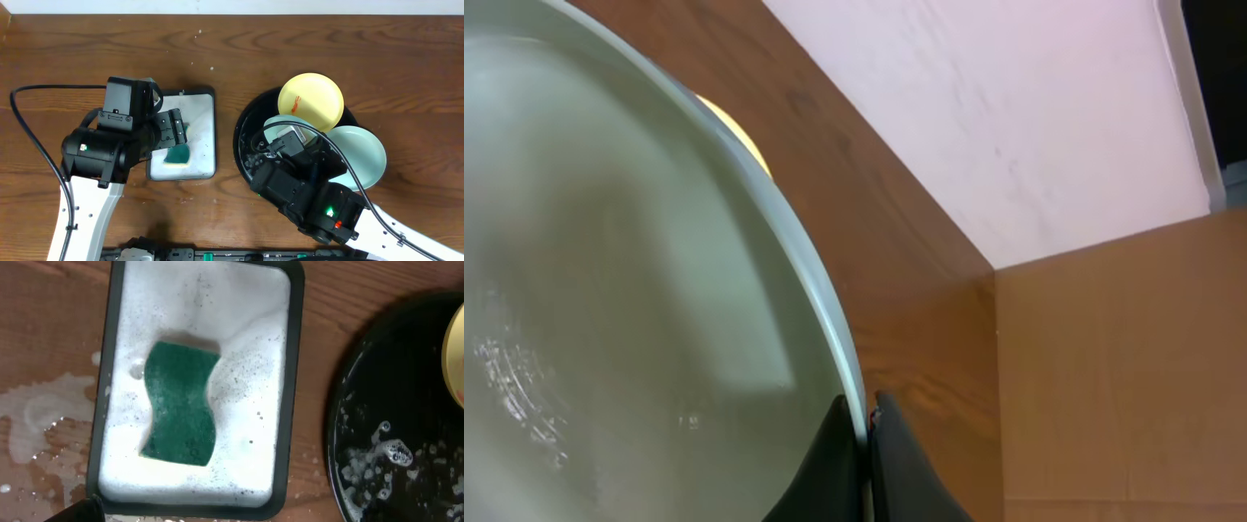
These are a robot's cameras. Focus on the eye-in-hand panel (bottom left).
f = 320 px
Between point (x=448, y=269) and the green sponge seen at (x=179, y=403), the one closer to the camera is the green sponge seen at (x=179, y=403).
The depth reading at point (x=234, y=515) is 0.31 m.
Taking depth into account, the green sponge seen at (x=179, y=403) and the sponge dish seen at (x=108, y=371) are 0.08 m apart.
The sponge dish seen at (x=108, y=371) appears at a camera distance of 0.31 m.
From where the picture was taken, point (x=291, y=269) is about 0.35 m away.
